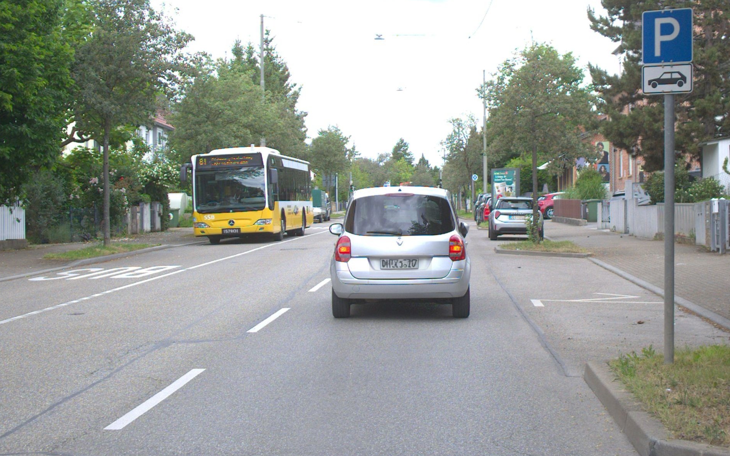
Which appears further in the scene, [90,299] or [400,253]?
[90,299]

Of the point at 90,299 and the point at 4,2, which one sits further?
the point at 4,2

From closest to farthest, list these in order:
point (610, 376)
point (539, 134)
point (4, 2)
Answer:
point (610, 376), point (4, 2), point (539, 134)

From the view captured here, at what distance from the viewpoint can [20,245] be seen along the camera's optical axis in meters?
34.2

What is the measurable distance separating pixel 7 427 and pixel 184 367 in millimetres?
2955

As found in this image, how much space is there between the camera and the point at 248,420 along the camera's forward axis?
8.83 m

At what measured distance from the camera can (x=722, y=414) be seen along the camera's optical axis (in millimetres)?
7686

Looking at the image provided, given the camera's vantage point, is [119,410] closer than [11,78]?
Yes

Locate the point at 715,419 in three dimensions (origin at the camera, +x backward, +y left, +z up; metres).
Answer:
(-7.75, -2.05, -1.11)

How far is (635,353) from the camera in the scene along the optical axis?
12172mm

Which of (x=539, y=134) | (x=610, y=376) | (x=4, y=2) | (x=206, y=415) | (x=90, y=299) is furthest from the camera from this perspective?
(x=539, y=134)

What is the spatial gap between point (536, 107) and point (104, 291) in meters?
15.3

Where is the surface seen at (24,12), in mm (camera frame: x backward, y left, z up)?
(-29927, 7693, 4845)

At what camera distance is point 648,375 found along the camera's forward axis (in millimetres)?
9592

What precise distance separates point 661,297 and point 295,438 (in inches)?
466

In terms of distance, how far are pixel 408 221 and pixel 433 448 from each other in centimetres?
712

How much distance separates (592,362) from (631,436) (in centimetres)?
324

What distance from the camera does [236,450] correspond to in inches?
313

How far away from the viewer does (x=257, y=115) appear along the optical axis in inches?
1960

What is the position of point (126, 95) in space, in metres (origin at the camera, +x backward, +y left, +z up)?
(-35.79, 6.45, 3.55)

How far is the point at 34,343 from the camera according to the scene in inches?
530

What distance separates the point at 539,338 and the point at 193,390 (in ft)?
14.4

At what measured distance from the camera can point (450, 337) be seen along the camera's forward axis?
13600 millimetres
